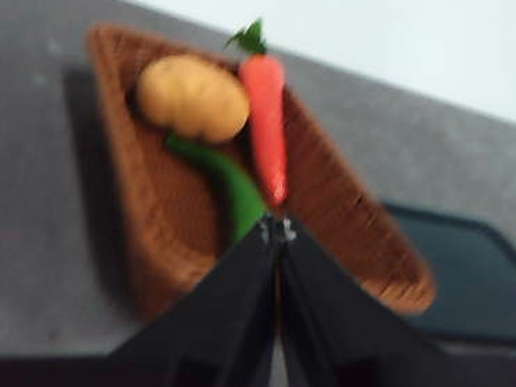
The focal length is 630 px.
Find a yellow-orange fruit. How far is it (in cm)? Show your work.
Pixel: (190, 96)
Edges: (138, 75), (247, 120)
Span in pixels = sqrt((247 - 138)^2 + (120 - 75)^2) = 118 px
Physical span ≈ 9.3 cm
Distance from the camera = focal length * physical span / span in pixels = 630 * 9.3 / 118 = 49.7 cm
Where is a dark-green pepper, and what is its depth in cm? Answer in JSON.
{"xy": [227, 181], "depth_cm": 44.4}
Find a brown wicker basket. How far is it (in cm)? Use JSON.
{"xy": [338, 206], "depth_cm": 45.8}
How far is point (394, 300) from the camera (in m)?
0.355
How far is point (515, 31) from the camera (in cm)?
102.4
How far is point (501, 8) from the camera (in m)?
0.992
